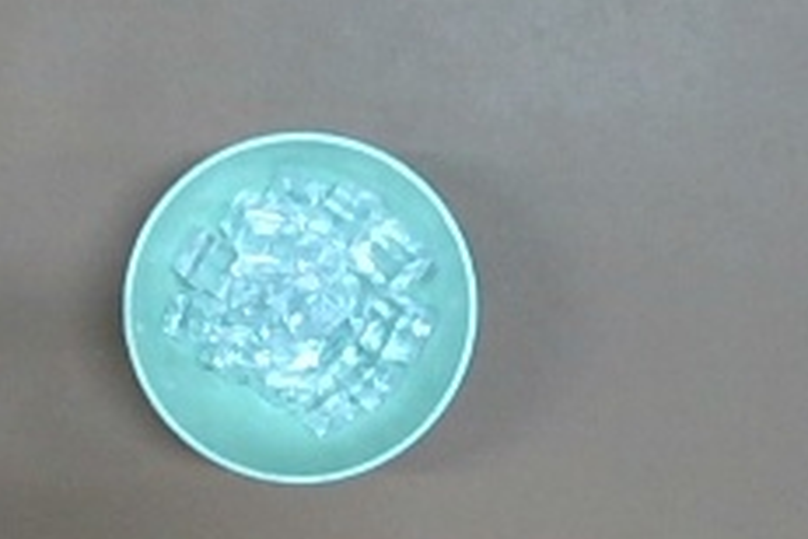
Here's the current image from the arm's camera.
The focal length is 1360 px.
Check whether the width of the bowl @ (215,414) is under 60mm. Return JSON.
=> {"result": false}
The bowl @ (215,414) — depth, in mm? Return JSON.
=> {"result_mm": 549}
